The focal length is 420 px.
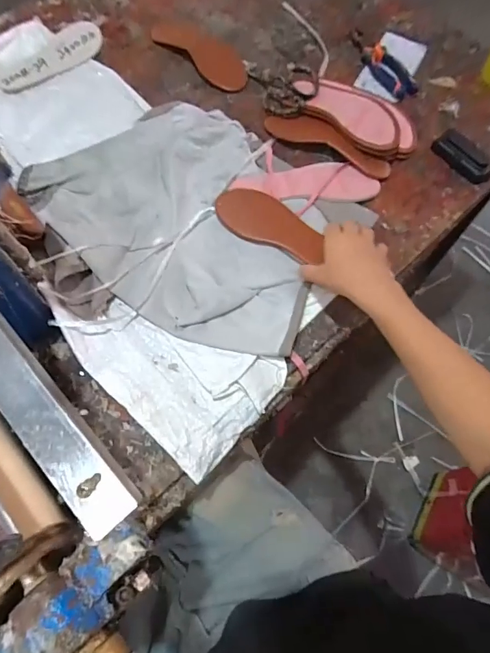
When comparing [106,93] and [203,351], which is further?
[106,93]

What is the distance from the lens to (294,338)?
55.4cm

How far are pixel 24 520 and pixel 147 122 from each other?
65.4 cm

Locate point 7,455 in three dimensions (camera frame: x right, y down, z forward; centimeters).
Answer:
(-14.5, 7.9, 25.5)

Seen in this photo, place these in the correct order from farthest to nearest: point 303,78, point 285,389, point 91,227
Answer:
point 303,78 > point 91,227 > point 285,389

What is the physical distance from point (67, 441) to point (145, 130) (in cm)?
59.2

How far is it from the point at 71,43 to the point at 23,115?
0.190 metres

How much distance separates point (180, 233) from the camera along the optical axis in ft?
2.071

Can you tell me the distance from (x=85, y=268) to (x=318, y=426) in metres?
0.930

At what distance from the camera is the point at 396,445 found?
1.312 m

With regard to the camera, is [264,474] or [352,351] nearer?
[264,474]

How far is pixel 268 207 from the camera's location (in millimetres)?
636

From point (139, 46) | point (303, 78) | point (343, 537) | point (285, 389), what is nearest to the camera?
point (285, 389)

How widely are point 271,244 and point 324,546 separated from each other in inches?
16.87

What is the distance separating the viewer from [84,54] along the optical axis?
793mm

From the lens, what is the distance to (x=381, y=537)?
3.894ft

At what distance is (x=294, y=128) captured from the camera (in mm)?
728

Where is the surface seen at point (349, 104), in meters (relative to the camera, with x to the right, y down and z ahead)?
(0.178, -0.377, 0.715)

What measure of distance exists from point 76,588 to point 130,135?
66.1 cm

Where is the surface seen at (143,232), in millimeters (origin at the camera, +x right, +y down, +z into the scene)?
(-151, -140, 628)

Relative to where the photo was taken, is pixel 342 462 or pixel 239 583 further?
pixel 342 462

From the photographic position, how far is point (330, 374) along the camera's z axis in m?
1.292

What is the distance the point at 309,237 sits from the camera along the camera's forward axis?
61.6 centimetres
